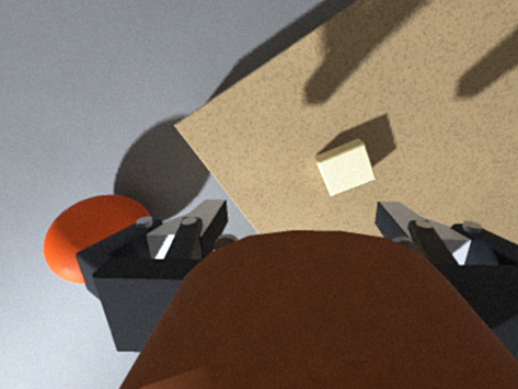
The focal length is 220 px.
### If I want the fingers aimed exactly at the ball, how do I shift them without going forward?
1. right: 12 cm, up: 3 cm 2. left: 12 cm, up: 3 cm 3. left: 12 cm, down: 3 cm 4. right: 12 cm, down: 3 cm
3

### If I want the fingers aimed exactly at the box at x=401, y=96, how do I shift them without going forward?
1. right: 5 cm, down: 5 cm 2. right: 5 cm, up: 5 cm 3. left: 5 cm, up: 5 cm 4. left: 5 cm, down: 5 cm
2

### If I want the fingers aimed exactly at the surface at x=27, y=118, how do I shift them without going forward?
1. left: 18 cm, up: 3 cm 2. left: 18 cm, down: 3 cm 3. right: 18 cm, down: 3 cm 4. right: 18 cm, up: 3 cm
1

